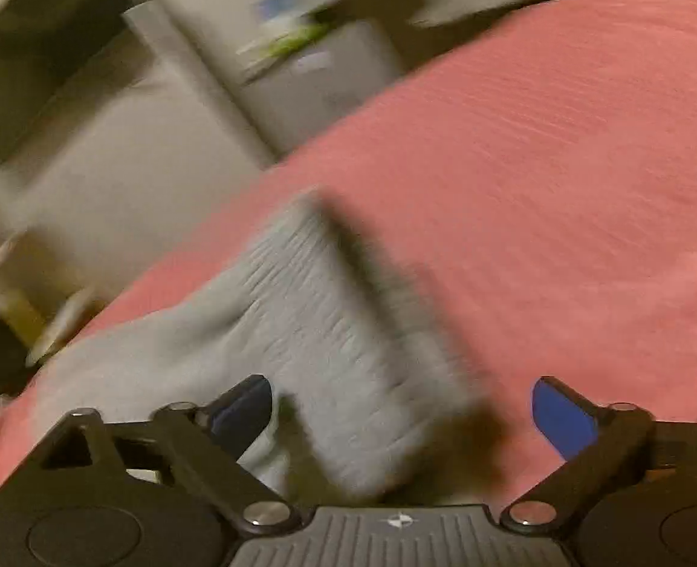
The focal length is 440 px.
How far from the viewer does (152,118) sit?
5.242 ft

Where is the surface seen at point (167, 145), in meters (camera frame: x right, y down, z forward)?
(-0.750, -0.552, 1.667)

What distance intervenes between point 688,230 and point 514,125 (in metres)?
0.173

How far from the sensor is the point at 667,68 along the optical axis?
0.827 ft

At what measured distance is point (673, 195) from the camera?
187 millimetres

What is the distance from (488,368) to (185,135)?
176.6 cm

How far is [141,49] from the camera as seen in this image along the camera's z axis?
143.7 cm

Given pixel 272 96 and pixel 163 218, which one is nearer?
pixel 272 96

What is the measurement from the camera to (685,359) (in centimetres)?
13.9

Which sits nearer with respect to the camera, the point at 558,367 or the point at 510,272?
the point at 558,367

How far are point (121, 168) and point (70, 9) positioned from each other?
714 mm

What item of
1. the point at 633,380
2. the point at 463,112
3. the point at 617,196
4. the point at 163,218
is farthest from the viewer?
the point at 163,218

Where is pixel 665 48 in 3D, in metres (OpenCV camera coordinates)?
(0.262, -0.200, 0.268)

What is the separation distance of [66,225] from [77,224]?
2.25 inches

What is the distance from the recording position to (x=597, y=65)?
0.303 m

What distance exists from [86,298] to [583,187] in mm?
2022

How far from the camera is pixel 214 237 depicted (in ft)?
1.607

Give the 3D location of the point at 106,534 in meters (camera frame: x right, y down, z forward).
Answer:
(-0.035, 0.035, 0.049)

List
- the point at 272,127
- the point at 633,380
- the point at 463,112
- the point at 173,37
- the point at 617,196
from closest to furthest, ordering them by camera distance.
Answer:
the point at 633,380, the point at 617,196, the point at 463,112, the point at 173,37, the point at 272,127

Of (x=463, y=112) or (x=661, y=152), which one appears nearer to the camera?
(x=661, y=152)

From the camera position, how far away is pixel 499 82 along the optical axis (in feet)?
1.220

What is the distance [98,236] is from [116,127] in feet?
1.615

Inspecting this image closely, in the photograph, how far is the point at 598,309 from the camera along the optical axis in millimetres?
178
